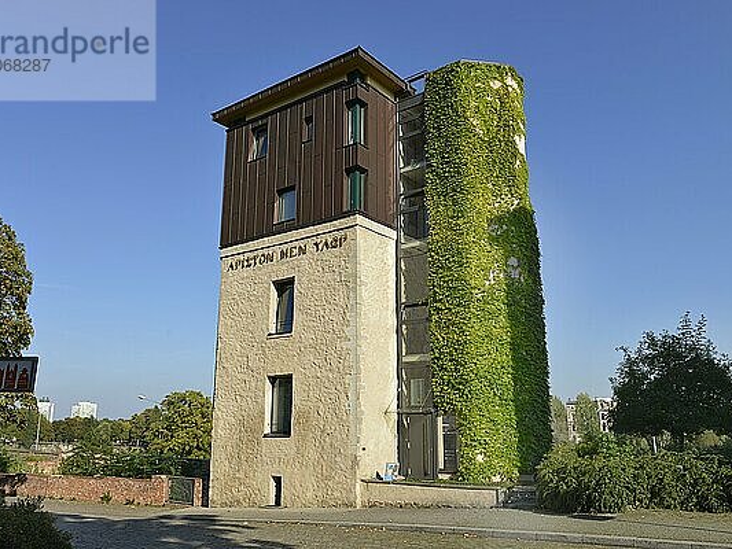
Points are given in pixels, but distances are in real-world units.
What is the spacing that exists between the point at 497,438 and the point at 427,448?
276 centimetres

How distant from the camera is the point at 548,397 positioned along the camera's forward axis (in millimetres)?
22431

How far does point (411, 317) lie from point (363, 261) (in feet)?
9.41

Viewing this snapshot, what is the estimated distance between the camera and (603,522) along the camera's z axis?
47.3ft

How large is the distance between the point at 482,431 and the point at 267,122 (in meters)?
13.3

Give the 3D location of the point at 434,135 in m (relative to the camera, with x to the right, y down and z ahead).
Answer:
(2.26, -4.58, 23.09)

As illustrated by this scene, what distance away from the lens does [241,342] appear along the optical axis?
79.1ft

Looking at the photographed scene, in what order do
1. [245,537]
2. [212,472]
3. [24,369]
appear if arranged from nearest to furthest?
[24,369] < [245,537] < [212,472]

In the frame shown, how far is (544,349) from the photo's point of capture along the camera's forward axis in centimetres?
2276

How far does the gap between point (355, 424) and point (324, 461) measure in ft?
4.92

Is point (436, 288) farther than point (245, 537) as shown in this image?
Yes

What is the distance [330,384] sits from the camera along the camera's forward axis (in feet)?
69.3

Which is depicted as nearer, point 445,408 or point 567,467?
point 567,467

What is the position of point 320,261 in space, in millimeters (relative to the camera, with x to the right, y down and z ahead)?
(-1449, -419, 22459)

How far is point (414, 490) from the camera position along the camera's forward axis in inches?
746

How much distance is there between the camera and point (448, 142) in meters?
22.7

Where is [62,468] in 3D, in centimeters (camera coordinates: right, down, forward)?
(-1218, 780, 2812)

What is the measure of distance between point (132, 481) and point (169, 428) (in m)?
5.52

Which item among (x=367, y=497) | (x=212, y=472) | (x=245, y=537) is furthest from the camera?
(x=212, y=472)

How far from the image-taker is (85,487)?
2535 centimetres

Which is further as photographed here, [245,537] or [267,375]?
[267,375]

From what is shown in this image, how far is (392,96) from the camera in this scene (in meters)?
24.7

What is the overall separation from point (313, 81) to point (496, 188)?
7.23 metres
